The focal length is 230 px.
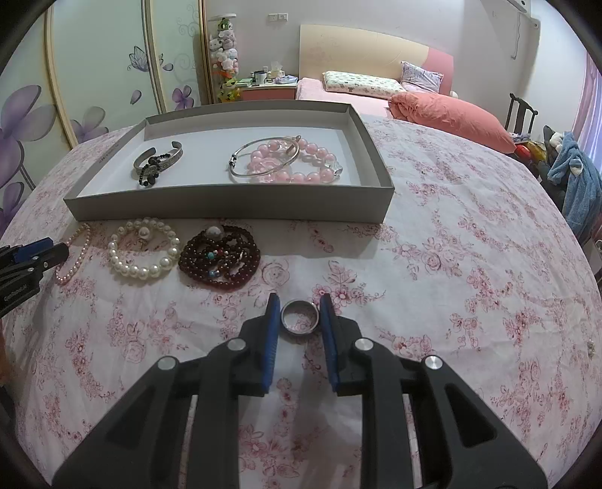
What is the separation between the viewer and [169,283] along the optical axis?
135mm

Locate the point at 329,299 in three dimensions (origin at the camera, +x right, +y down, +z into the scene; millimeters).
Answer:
(15, 27, 113)

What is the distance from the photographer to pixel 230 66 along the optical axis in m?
1.490

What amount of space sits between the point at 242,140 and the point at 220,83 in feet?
6.698

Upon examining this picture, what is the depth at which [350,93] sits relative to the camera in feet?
4.668

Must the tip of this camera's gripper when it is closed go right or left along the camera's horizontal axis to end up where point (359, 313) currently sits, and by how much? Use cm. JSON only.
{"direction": "right", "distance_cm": 3.3}

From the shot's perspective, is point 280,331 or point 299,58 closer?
point 280,331

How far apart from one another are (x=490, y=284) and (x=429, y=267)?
62 mm

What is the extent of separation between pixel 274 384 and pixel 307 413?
2.3cm

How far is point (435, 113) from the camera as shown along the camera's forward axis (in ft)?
2.752

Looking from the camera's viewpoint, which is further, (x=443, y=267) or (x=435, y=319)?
(x=443, y=267)

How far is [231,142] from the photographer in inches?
9.99

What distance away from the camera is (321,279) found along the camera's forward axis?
0.141 meters

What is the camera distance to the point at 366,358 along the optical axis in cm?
6.8

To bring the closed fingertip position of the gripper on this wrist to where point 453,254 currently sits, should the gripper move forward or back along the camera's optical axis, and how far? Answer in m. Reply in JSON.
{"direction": "forward", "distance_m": 0.025}

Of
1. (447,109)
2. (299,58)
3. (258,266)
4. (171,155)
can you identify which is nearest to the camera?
(258,266)

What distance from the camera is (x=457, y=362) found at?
0.102m

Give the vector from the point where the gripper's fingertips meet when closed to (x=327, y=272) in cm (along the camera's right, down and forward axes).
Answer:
(1.6, -1.9, 1.5)

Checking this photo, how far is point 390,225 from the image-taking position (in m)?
0.172

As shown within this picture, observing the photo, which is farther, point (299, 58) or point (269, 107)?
point (299, 58)

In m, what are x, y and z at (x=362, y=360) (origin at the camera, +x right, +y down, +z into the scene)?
(0.021, 0.039, 0.069)

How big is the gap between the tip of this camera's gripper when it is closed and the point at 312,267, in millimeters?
29

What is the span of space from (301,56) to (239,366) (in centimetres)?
223.0

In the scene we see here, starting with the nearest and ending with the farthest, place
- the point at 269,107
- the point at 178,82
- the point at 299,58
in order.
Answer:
the point at 269,107
the point at 178,82
the point at 299,58

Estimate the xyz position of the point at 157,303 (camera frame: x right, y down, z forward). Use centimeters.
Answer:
(-9.2, 3.7, 12.5)

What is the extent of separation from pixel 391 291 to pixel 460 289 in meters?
0.058

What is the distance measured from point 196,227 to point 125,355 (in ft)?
0.356
